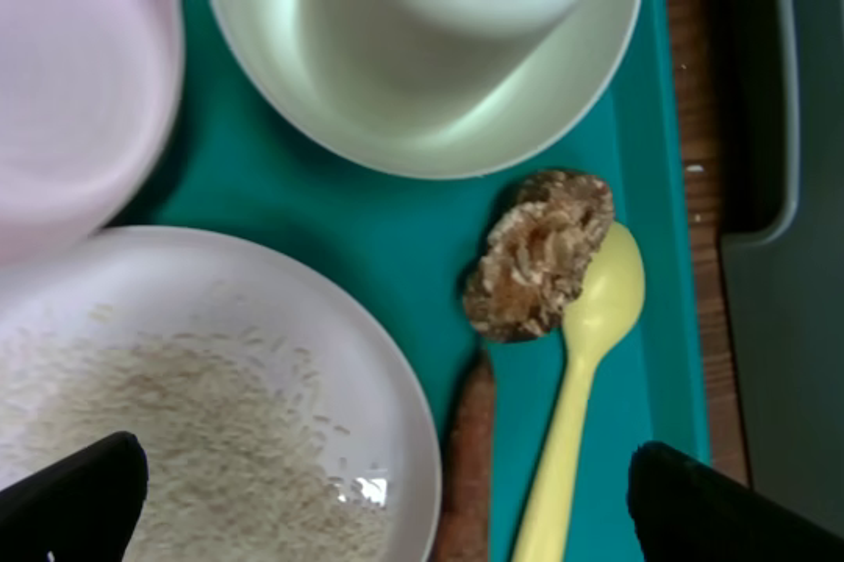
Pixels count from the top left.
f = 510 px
Question: what move, relative to the hand itself, reaches the bowl at (375, 47)
(in centimeters) Answer in a sentence.
Answer: Move 0.2 cm left, 7.0 cm up and 5.4 cm forward.

Question: can u tell if the pale plate at (153, 280) is left or right of gripper
Tell me briefly.
Answer: From what I can see, left.

Question: In which direction and by how much should the end effector translate sideways to align with the spoon at (600, 314), in centimeters? Tell me briefly.
Answer: Should be 8.2 cm right.

Question: In which direction and by how much should the end effector translate sideways to align with the rice-strewn plate at (171, 336), in centimeters? Answer in a sentence.
Answer: It's 7.6 cm left.

Question: Give the depth of the rice-strewn plate at (171, 336) relative to the camera. (in centimeters) Tell me briefly.
Answer: Approximately 17.8 cm.

